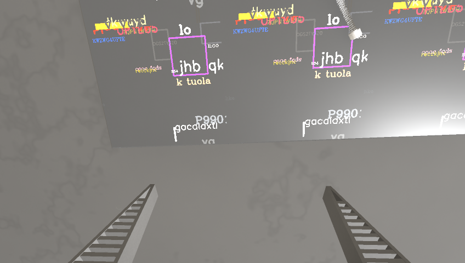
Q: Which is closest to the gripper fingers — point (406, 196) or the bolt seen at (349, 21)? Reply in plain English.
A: It would be the bolt seen at (349, 21).
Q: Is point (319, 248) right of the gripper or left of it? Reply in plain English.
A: Right, judging by the image.
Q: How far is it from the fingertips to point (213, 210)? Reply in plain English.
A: Around 4.9 centimetres, I'd say.
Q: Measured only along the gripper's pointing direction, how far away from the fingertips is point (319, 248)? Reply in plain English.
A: That'd be 1.1 centimetres.
